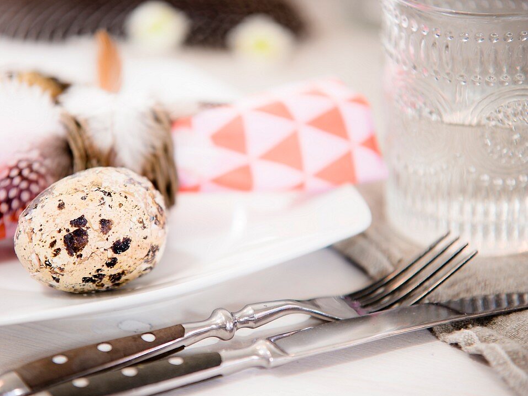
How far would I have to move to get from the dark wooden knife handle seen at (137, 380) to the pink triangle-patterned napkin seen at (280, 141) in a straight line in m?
0.130
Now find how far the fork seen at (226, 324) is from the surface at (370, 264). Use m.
0.073
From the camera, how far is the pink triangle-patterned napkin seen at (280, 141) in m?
0.354
